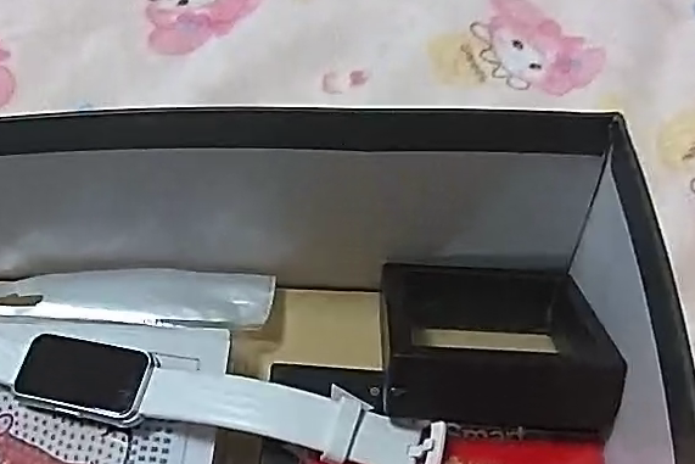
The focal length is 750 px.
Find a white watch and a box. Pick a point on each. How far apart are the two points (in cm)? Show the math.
White watch: at (116, 385), depth ≈ 22.1 cm
Box: at (312, 197), depth ≈ 23.1 cm
Gap in the image plane ≈ 8.3 cm
Depth gap = 23.1 - 22.1 = 1.0 cm
Total distance = √(gap in the image plane² + depth gap²) = √(8.3² + 1.0²) = 8.4 cm
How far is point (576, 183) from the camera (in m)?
0.212
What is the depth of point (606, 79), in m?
0.330
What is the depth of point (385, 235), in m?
0.243
